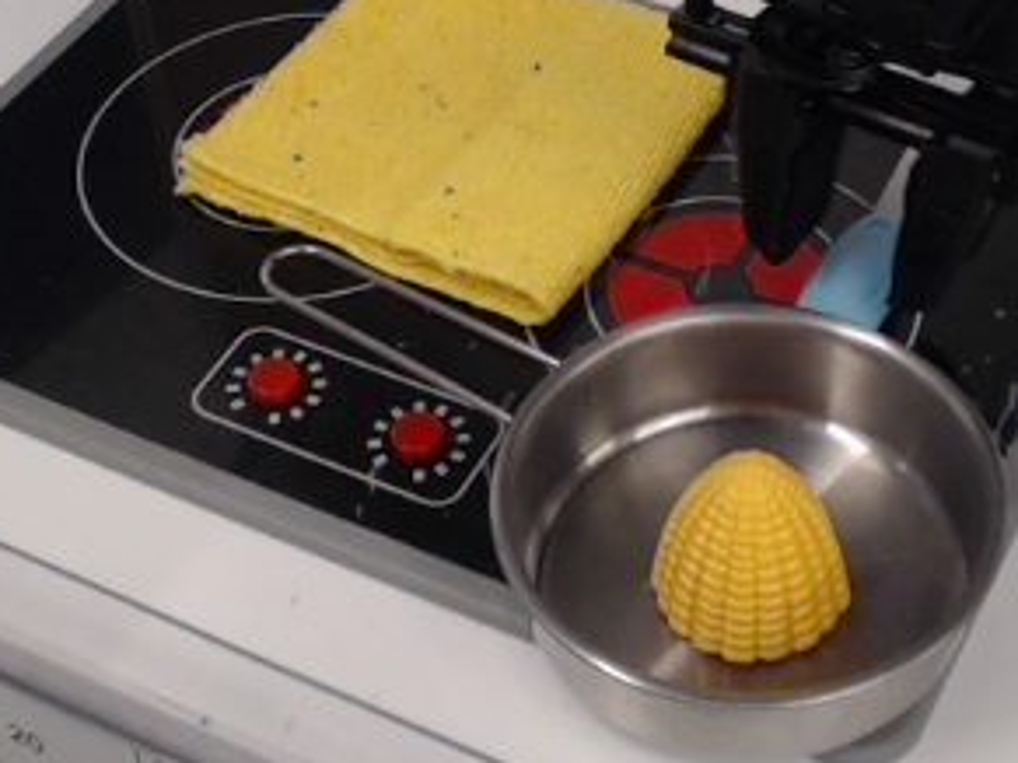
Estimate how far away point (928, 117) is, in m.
0.432
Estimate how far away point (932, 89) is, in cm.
43.7
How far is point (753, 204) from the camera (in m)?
0.459
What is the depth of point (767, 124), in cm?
44.2
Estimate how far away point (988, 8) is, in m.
0.422
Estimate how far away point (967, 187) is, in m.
0.425
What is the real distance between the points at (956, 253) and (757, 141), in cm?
4.8
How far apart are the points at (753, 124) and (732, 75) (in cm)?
1.4
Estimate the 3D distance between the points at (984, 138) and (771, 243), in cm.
6.1
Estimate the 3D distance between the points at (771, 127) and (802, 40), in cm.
1.9
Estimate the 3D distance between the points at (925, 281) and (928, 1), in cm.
6.7
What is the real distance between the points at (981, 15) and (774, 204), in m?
0.063
